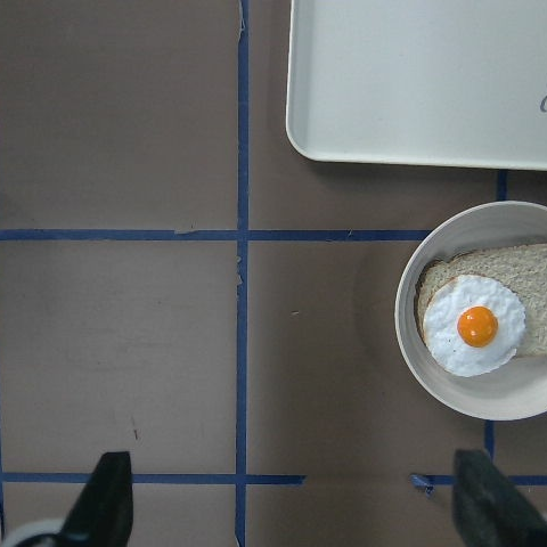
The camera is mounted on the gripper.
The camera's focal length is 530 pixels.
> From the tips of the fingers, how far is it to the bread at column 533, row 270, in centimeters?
40.6
